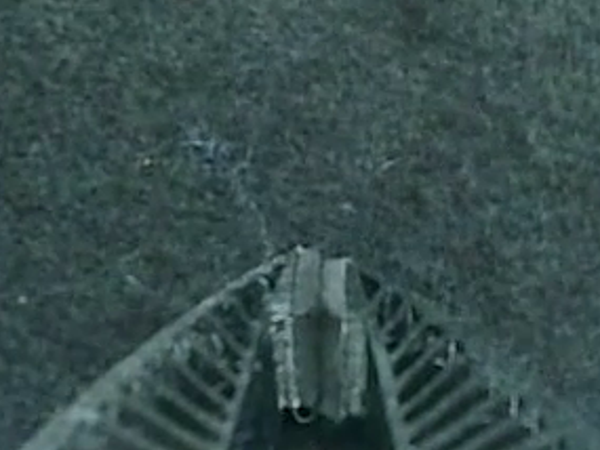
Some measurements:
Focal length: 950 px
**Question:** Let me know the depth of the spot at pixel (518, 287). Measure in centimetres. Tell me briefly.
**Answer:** 12.0 cm.

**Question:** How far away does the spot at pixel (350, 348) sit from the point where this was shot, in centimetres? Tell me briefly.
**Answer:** 11.5 cm, roughly.

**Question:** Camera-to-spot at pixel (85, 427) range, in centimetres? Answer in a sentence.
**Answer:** The camera is 9.9 cm from the spot at pixel (85, 427).

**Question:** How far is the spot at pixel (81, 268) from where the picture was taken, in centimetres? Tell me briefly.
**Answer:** About 12.5 cm from the camera.

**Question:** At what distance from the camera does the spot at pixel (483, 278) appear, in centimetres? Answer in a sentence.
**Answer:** I'd say 12.0 cm.

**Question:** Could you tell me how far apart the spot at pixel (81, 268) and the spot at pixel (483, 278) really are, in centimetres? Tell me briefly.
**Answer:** About 5.1 cm, straight-line.

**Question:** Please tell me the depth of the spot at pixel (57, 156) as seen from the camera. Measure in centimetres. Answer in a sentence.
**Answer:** The camera is 12.4 cm from the spot at pixel (57, 156).

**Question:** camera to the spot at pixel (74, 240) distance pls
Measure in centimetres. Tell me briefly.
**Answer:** Approximately 12.4 cm.

